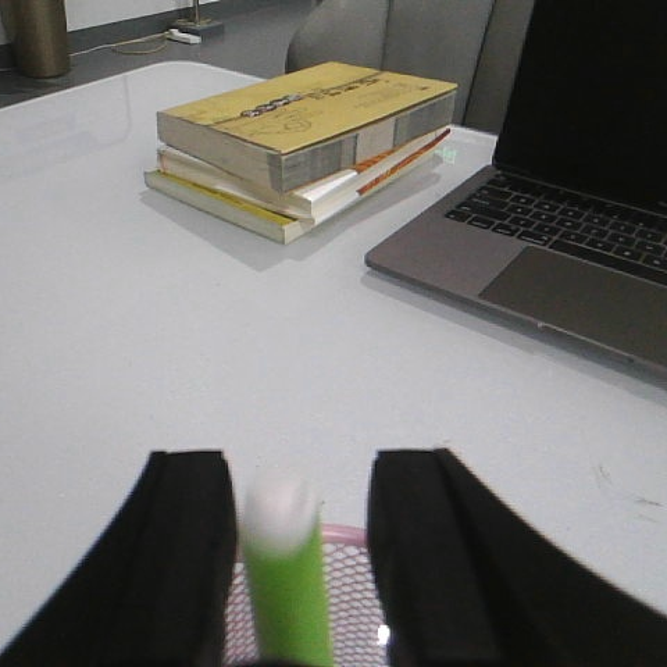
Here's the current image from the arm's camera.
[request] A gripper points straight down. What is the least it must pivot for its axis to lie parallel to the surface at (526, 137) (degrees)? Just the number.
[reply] 10
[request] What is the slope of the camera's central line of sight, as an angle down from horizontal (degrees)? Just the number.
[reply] 36
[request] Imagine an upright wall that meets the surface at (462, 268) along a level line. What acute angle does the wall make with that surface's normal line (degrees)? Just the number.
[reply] 1
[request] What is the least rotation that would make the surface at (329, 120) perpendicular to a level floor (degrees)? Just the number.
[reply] 88
